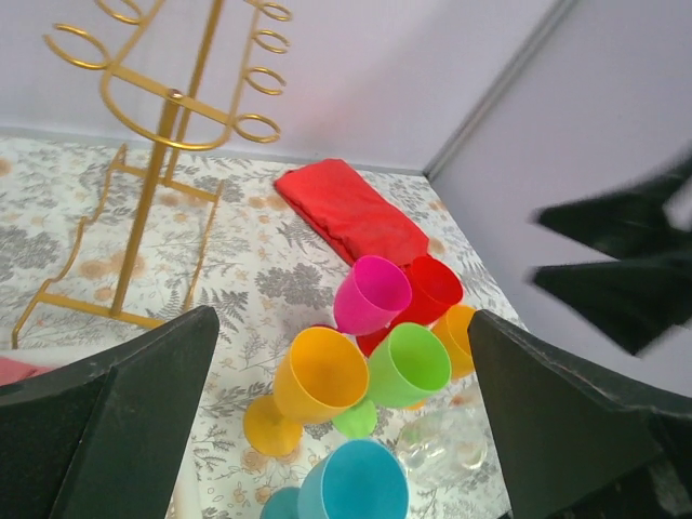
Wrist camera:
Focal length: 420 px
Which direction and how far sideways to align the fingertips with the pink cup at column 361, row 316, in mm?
20 mm right
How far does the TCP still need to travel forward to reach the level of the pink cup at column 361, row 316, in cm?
about 19.3 cm
